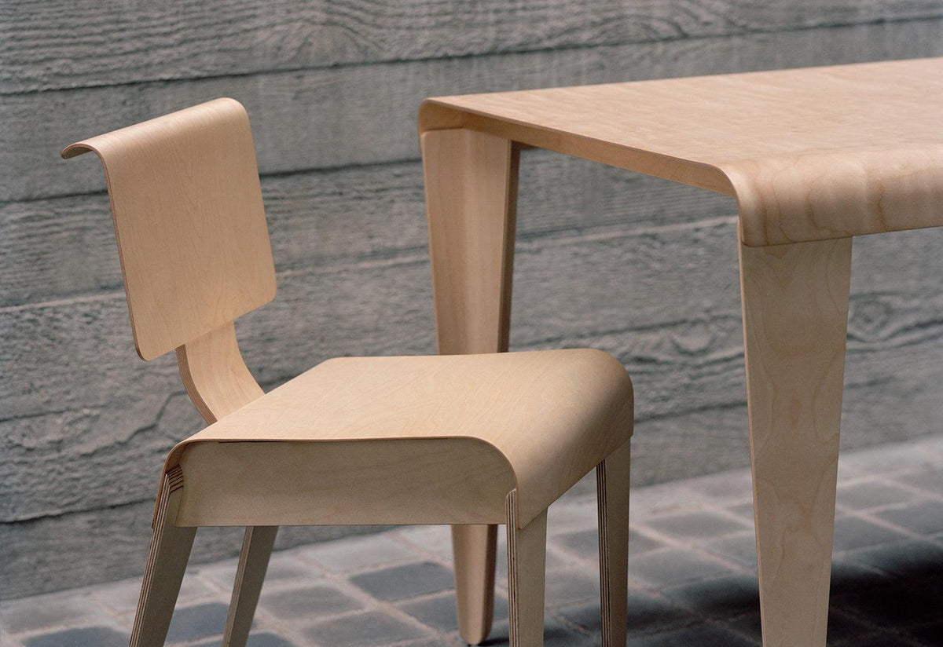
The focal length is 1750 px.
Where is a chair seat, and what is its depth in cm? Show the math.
Location: (409, 440)
Opposite edges: (168, 462), (632, 406)
Size in pixels = sqrt((632 - 168)^2 + (462 - 406)^2) = 467 px
True size ≈ 45.9 cm
Distance = focal length * true size / size in pixels = 1750 * 45.9 / 467 = 172.0 cm
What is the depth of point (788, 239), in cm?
152.6
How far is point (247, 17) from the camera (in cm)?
248.9
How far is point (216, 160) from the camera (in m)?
1.93
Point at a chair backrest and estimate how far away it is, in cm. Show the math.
Location: (187, 221)
Opposite edges: (179, 112), (194, 338)
Size in pixels = sqrt((194 - 179)^2 + (338 - 112)^2) = 226 px
True size ≈ 24.1 cm
Distance = focal length * true size / size in pixels = 1750 * 24.1 / 226 = 186.6 cm
